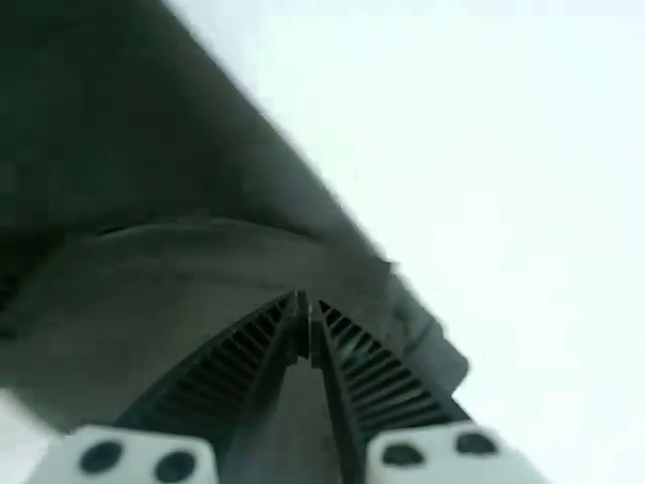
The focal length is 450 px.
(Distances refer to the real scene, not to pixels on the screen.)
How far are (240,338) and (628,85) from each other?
0.811 ft

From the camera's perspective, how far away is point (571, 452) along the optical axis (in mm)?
241

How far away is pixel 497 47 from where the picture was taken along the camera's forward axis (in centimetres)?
21.0

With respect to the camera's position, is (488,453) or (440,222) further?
(440,222)

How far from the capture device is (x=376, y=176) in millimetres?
190

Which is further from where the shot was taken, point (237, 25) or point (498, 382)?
point (498, 382)

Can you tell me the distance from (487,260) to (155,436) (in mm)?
174

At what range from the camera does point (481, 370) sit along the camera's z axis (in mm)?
216

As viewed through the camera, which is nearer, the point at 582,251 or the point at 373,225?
the point at 373,225

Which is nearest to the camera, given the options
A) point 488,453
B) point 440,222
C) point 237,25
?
point 488,453

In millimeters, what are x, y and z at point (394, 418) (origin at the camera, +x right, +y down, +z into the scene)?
(12, 33, 85)

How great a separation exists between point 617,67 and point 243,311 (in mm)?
228

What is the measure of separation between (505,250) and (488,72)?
3.27 inches

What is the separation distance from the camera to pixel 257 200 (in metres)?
0.172

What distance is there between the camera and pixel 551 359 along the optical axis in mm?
233

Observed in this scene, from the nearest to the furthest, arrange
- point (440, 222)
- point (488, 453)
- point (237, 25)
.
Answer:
point (488, 453), point (237, 25), point (440, 222)

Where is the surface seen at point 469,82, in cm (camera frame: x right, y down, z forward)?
(6.1, -7.2, 20.5)

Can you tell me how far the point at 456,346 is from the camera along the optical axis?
0.688 ft

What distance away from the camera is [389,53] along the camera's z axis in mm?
190

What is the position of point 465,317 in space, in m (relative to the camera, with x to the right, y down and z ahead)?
(0.062, 0.035, 0.211)

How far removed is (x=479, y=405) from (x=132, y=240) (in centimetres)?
17.0

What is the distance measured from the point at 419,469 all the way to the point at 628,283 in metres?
0.234

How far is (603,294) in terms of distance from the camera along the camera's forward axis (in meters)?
0.244
